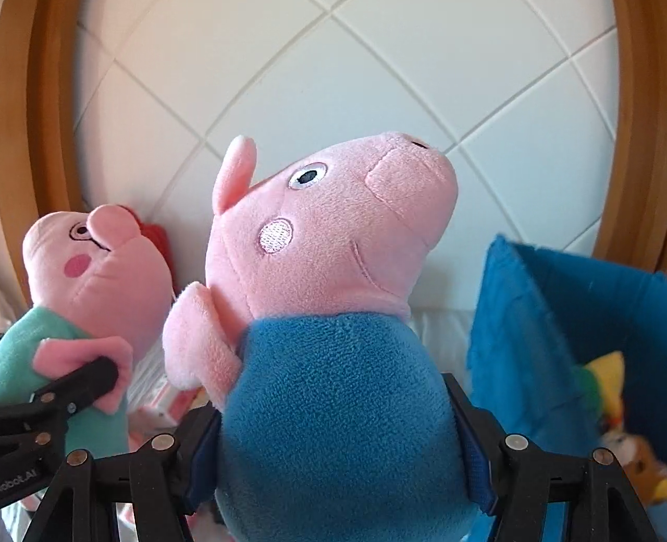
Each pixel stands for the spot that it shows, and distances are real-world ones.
The distance separating pixel (516, 147) and pixel (319, 236) is roughly 758 mm.
The distance from the camera to pixel (488, 331) is 416 mm.
Of pixel (476, 397) and pixel (553, 128), the one with the larger depth is pixel (553, 128).
Pixel (319, 236) sits 101 mm from the camera.
Of the two, pixel (516, 147) and pixel (442, 193), the one nearest the camera is pixel (442, 193).
The direct distance between pixel (366, 379) and pixel (488, 331) works out to 397 mm.
Measured from the camera, pixel (366, 379) is 84 mm away.
